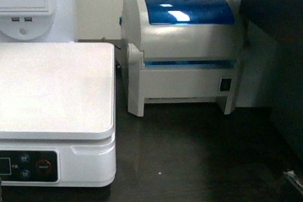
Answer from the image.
whats the distance gripper tips -> the white-and-blue printer seen at x=183, y=47
In inches, please.
=> 16.5
